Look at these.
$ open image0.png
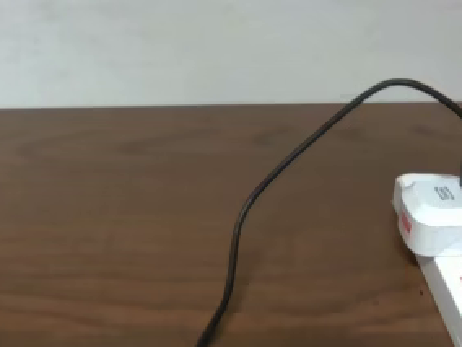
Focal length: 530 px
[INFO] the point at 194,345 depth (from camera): 30.9 centimetres
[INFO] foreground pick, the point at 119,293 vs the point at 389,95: The point at 119,293
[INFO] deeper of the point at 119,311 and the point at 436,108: The point at 436,108
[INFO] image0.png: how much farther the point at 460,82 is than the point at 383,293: 25.6 centimetres
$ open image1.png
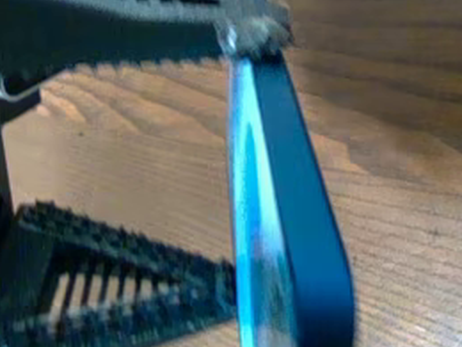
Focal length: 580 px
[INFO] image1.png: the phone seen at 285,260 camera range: 7.0 centimetres
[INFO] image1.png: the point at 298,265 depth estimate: 6.7 centimetres
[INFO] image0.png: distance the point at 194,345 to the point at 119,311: 5.8 centimetres
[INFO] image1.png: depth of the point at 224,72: 31.1 centimetres
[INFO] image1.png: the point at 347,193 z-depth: 23.9 centimetres
